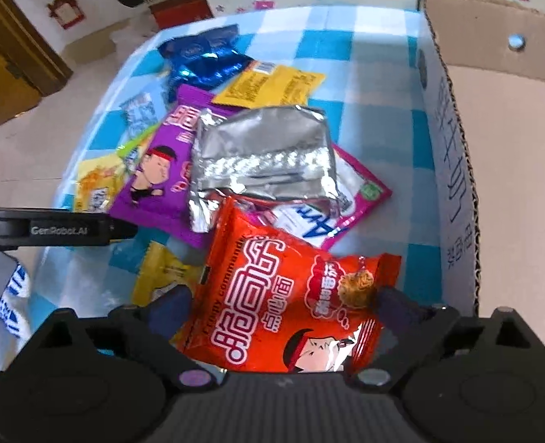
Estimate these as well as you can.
How far does the spot at x=537, y=234 lie from the point of view of this shot, in millimeters? Use a full sentence.
In this image, the depth of the spot at x=537, y=234 is roughly 144 mm.
Distance between the spot at x=484, y=198 and the spot at x=349, y=215 please
In millimeters, please. Use a full sentence.
The spot at x=484, y=198 and the spot at x=349, y=215 are 93 mm apart.
If I drew a straight line from the spot at x=225, y=308 to the spot at x=537, y=234, how long would it be, in millimeters? Use a full sentence.
A string stretched from the spot at x=225, y=308 to the spot at x=537, y=234 would measure 199 mm.
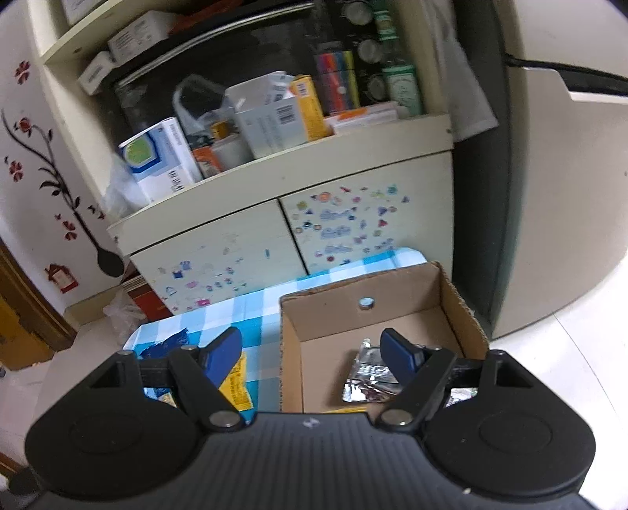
How far does the spot at x=177, y=198 lie from the point of view of this shot, in millimeters? Use a full sentence.
In this image, the depth of the spot at x=177, y=198 is roughly 365 mm.
Distance between the spot at x=177, y=198 and the spot at x=379, y=325 please
In millimeters, please. Use a full sentence.
The spot at x=177, y=198 and the spot at x=379, y=325 are 313 mm apart.
If I drew a straight line from the spot at x=309, y=331 to the spot at x=149, y=44, how long would it be, in millimeters? Use a full sentence.
A string stretched from the spot at x=309, y=331 to the spot at x=149, y=44 would measure 478 mm.
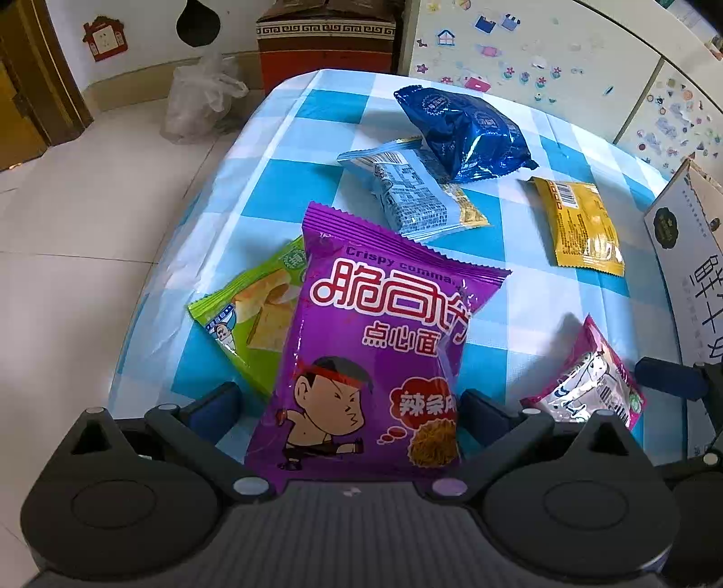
How far does the spot at x=363, y=80 lie from the point of view of this shot, in millimeters? Use a full sentence.
In this image, the depth of the spot at x=363, y=80 is roughly 269 mm.
Distance between the spot at x=126, y=384 and the spot at x=363, y=80 please
In millimeters, please. Use a full sentence.
The spot at x=126, y=384 and the spot at x=363, y=80 are 316 mm apart.
If I drew a straight line from the spot at x=175, y=64 to the spot at x=618, y=277, how long would it be, in millimeters? Use a full sentence.
A string stretched from the spot at x=175, y=64 to the spot at x=618, y=277 would measure 1035 mm.
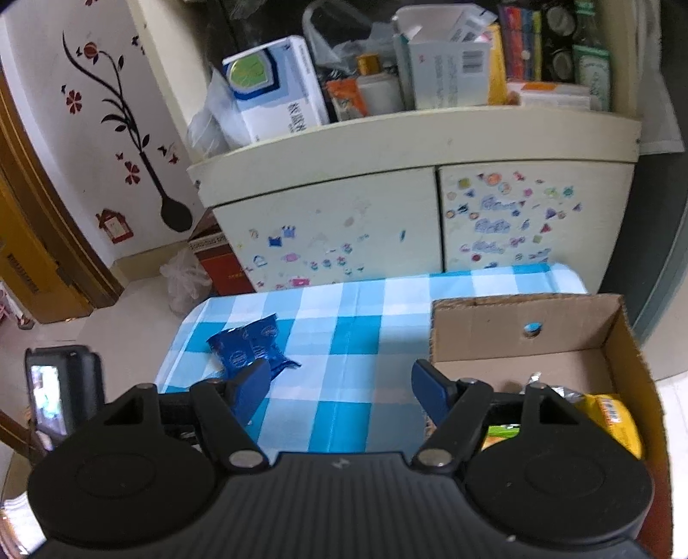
How far does the spot at x=175, y=271 lie from the point of view of this shot, in millimeters? Use a full sentence.
In this image, the depth of the spot at x=175, y=271 is roughly 782 mm.
Distance between the spot at x=102, y=313 and the spot at x=175, y=271 please
In millimeters, please. Use a full sentence.
The spot at x=102, y=313 and the spot at x=175, y=271 are 649 mm apart.
If I drew a straight line from the spot at x=187, y=190 to the spot at x=250, y=354, how long would it be, in millimeters? Use a full sentence.
A string stretched from the spot at x=187, y=190 to the spot at x=250, y=354 would measure 773 mm.
